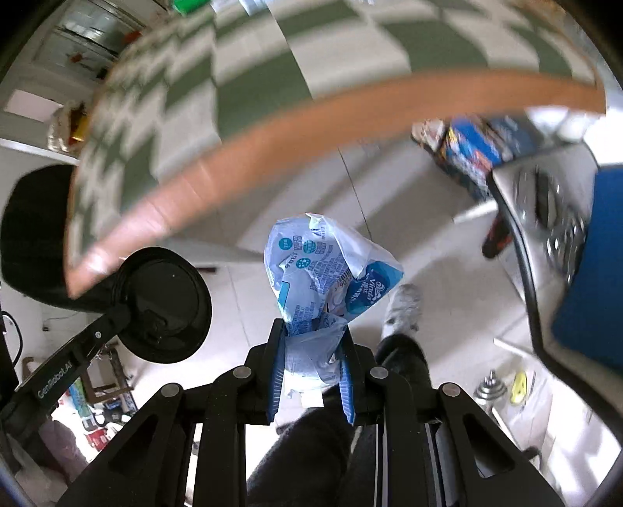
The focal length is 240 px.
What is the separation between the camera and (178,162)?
16.2 centimetres

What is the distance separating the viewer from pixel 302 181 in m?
0.898

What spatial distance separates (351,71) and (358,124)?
4.1cm

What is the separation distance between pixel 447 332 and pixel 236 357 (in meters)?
0.860

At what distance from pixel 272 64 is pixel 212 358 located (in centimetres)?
113.5

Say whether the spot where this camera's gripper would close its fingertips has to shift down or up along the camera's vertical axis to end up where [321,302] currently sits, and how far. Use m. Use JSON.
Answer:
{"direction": "up", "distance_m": 0.021}

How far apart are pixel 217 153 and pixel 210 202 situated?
40mm

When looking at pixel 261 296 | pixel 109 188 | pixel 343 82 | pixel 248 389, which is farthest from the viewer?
pixel 261 296

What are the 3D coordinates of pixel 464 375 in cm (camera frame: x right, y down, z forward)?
(57.9, 40.7, 69.4)

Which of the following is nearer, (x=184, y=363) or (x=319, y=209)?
(x=319, y=209)

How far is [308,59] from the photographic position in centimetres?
13.1

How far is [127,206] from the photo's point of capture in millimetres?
185

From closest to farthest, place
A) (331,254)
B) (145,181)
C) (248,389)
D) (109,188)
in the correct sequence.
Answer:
(248,389) < (331,254) < (145,181) < (109,188)

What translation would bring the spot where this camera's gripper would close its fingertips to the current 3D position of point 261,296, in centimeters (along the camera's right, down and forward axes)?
(-19.0, 8.2, 80.8)

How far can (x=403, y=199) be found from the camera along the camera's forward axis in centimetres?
78.6

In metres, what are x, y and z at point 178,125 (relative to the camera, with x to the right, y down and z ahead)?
(-0.118, -0.127, 0.167)

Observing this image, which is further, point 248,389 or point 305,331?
point 305,331

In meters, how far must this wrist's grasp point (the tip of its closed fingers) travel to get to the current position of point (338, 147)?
0.119

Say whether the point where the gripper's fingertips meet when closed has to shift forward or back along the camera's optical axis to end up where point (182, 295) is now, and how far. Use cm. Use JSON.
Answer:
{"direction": "forward", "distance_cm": 5.2}

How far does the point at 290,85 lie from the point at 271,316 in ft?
2.835

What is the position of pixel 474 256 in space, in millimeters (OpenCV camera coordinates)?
(582, -36, 706)

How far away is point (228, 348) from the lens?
981mm

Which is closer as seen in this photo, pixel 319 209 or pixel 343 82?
pixel 343 82

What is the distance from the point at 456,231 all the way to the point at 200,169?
0.828 m

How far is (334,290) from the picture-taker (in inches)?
3.96

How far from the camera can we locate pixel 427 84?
113 millimetres

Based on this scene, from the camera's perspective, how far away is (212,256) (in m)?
0.590
